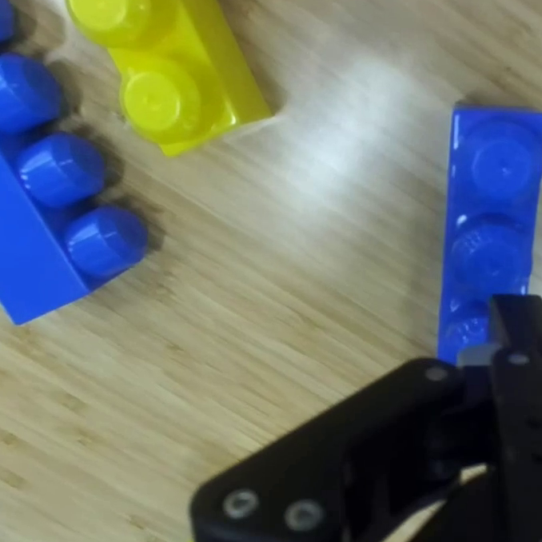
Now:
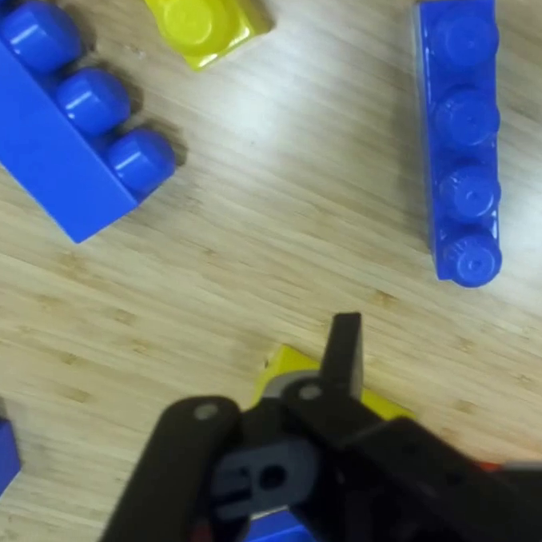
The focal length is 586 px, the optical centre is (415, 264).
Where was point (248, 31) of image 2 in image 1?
[234, 118]
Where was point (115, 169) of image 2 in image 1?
[68, 249]
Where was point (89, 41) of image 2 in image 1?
[73, 102]
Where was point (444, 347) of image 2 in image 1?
hidden
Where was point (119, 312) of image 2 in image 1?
[68, 398]
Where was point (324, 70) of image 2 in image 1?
[332, 167]
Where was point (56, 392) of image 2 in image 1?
out of view
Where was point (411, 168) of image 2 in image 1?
[418, 289]
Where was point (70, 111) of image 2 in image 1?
[26, 180]
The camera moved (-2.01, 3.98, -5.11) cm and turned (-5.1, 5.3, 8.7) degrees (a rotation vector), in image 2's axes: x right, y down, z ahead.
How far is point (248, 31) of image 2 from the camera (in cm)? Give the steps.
Match in image 1: (234, 118)
Lens distortion: small
With the camera's turn undone = (234, 118) rotated by (5.1, -5.3, -8.7) degrees = (142, 90)
Disparity in x = 142 - 248 = -106 px
Pixels from centre = 142 - 415 = -273 px
Depth = (focal length * move right - pixels from centre * move ahead) / disparity = (586 * (-2.01) - (-273) * (-5.11)) / (-106) = (-1177.86 - 1395.03) / (-106) = -2572.89 / (-106) = 24.3 cm
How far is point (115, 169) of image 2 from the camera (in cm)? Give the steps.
Match in image 1: (68, 249)
Lens distortion: small
With the camera's turn undone = (68, 249) rotated by (5.1, -5.3, -8.7) degrees = (-13, 255)
Disparity in x = -13 - 115 = -128 px
Pixels from centre = -13 - 415 = -428 px
Depth = (focal length * move right - pixels from centre * move ahead) / disparity = (586 * (-2.01) - (-428) * (-5.11)) / (-128) = (-1177.86 - 2187.08) / (-128) = -3364.94 / (-128) = 26.3 cm
